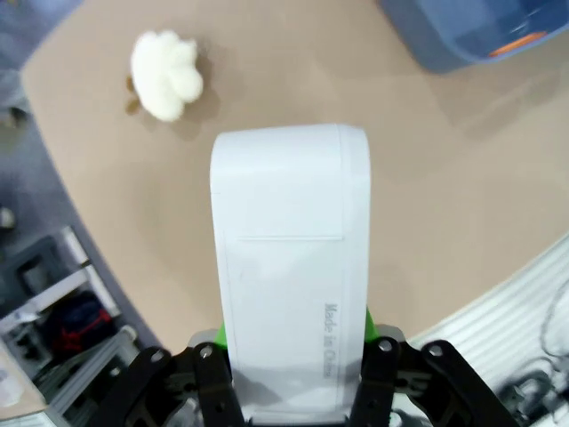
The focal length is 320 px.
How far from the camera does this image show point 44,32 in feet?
3.510

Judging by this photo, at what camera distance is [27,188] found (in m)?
1.309

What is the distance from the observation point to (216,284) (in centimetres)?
36.0

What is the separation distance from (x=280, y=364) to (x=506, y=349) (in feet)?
2.003

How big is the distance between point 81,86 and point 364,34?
1.116 feet

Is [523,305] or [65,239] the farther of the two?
[65,239]

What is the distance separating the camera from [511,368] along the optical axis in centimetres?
49.2

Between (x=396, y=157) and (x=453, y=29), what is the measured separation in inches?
6.53

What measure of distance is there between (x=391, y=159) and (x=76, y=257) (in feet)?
5.046

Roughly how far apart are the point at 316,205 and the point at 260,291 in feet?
0.104

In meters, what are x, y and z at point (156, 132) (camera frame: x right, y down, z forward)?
(-0.141, -0.095, 0.331)

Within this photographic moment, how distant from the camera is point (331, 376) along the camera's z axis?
10.2 centimetres

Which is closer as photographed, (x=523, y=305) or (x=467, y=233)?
(x=467, y=233)

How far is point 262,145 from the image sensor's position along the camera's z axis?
92mm

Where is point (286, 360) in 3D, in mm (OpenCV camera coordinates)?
(1, 48, 102)

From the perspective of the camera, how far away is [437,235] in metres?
0.329

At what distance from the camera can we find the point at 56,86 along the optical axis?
325 millimetres

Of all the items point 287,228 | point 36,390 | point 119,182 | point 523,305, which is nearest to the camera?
point 287,228

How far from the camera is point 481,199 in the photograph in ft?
1.040

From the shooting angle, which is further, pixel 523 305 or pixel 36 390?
pixel 36 390

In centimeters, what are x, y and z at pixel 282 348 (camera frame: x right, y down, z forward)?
(-0.1, 4.3, 10.1)

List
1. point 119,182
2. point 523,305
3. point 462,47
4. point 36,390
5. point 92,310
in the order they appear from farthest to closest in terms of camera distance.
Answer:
point 92,310 > point 36,390 > point 523,305 > point 119,182 > point 462,47
